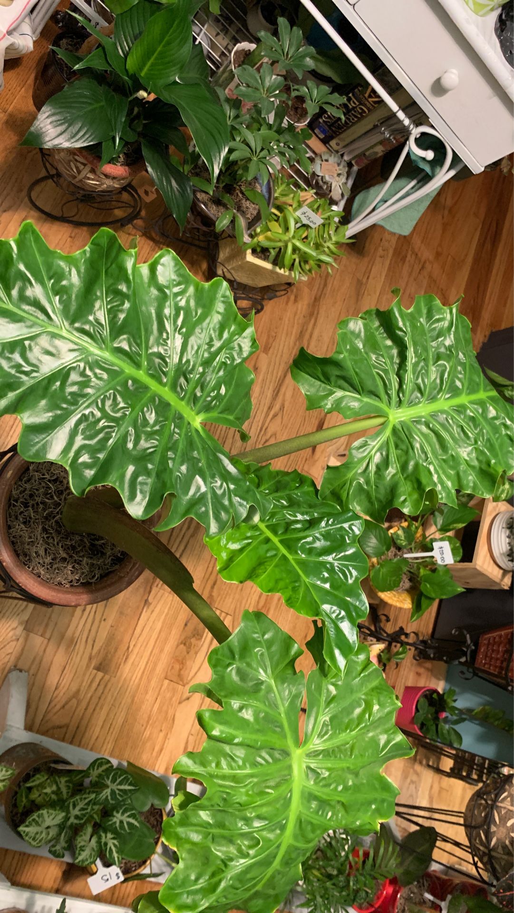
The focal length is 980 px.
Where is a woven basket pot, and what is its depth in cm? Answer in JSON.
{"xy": [91, 170], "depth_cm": 191.4}
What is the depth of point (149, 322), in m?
1.347
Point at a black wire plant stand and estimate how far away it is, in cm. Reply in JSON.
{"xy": [83, 198], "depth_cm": 209.5}
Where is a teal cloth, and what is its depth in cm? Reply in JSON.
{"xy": [400, 182], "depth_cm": 232.0}
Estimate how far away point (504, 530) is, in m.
2.485
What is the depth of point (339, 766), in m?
1.463
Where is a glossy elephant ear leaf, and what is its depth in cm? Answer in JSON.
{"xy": [302, 557], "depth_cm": 144.8}
